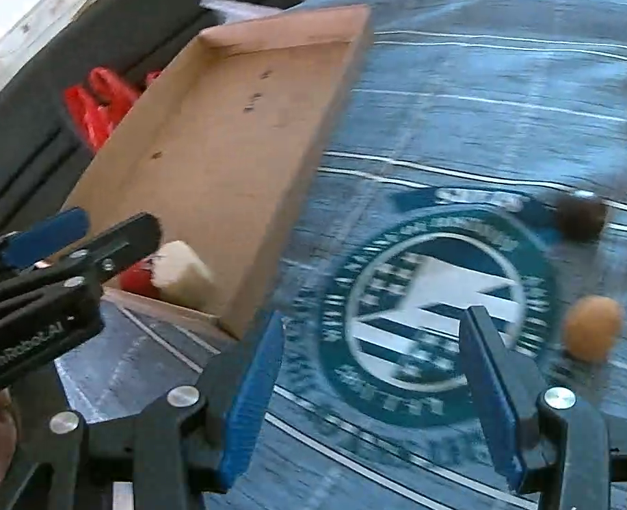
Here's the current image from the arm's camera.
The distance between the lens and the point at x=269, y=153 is 0.302m.
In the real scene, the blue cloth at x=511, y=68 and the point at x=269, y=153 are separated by 0.190m, point to point.
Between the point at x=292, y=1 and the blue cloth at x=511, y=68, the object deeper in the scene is the point at x=292, y=1.
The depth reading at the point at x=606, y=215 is 0.174m.
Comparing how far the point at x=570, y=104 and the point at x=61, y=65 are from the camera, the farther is the point at x=61, y=65.
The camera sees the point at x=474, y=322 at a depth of 0.106m.
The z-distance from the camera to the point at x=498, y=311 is 0.178m.
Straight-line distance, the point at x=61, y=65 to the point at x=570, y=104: 1.197m.
